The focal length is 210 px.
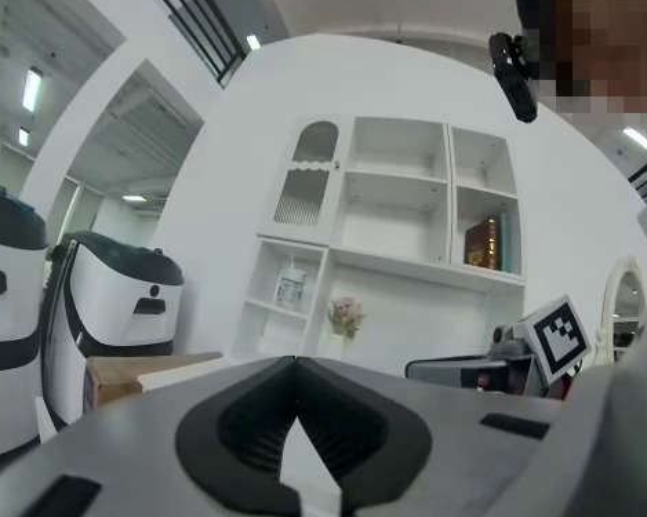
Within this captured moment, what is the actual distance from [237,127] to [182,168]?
582 millimetres

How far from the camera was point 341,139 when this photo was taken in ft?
2.686

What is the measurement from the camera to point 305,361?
0.102 m

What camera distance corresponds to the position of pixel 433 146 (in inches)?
35.67

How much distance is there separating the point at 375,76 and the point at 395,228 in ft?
3.929

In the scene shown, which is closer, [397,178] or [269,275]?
[397,178]

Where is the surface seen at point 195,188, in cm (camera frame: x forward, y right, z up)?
(129.8, -92.3, 52.0)

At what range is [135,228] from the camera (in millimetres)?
4664

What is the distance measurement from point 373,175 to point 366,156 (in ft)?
1.216

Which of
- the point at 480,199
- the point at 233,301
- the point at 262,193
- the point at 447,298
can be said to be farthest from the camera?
the point at 262,193

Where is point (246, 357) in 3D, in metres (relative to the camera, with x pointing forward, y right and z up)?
(0.766, -0.307, -0.410)

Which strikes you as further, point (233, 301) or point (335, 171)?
point (233, 301)

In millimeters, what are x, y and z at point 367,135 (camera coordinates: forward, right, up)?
(951, 232, 607)

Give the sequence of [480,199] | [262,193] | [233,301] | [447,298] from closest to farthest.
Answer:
[480,199]
[447,298]
[233,301]
[262,193]

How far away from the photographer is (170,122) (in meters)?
1.772

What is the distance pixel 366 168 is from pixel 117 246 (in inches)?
48.17

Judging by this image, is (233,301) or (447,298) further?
(233,301)

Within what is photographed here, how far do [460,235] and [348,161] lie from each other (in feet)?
1.940

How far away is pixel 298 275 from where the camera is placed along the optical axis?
759mm

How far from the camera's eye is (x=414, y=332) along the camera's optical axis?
0.819 metres

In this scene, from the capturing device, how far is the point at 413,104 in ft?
3.597

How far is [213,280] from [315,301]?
705 millimetres

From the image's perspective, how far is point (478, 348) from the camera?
2.449 ft
